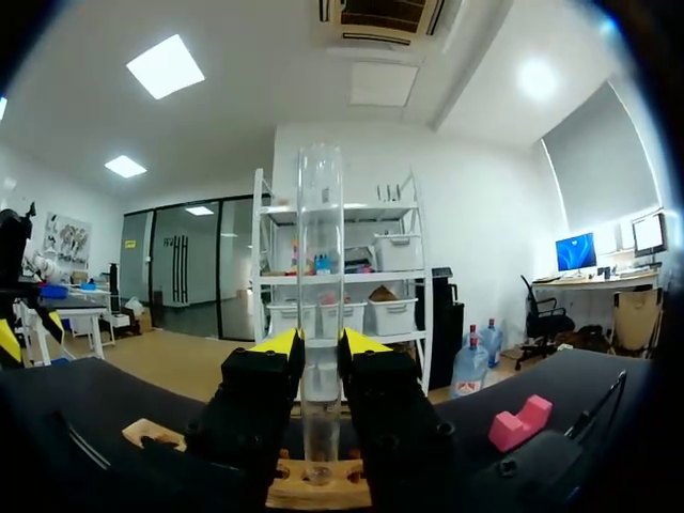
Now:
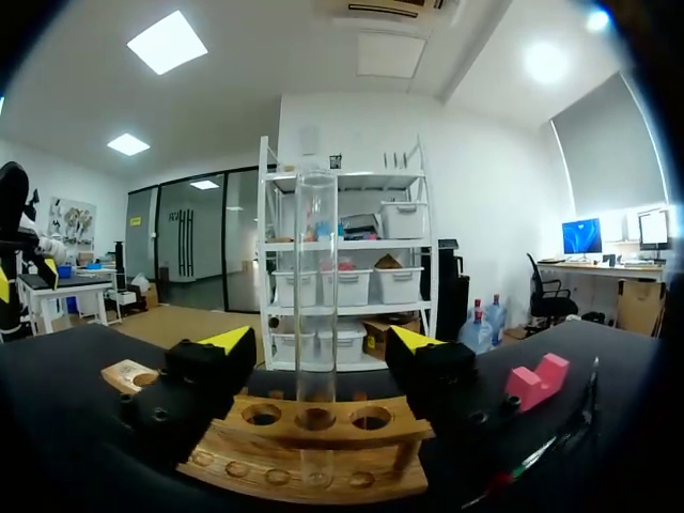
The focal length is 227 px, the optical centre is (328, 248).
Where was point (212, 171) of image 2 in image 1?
[206, 198]
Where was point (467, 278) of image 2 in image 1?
[462, 305]
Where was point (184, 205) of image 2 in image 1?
[179, 231]
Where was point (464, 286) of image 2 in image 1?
[459, 314]
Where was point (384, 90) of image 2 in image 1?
[377, 119]
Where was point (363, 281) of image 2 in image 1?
[358, 314]
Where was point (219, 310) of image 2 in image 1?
[213, 337]
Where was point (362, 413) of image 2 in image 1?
[355, 469]
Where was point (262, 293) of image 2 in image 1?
[256, 322]
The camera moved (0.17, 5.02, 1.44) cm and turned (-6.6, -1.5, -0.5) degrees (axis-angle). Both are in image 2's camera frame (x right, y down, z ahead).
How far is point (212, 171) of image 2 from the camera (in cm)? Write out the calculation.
Match in image 1: (206, 198)
Lens distortion: too large to triangulate
Depth by eye ≈ 331.5 cm
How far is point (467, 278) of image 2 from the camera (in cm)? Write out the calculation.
Match in image 1: (462, 305)
Lens distortion: too large to triangulate
Depth by eye ≈ 150.0 cm
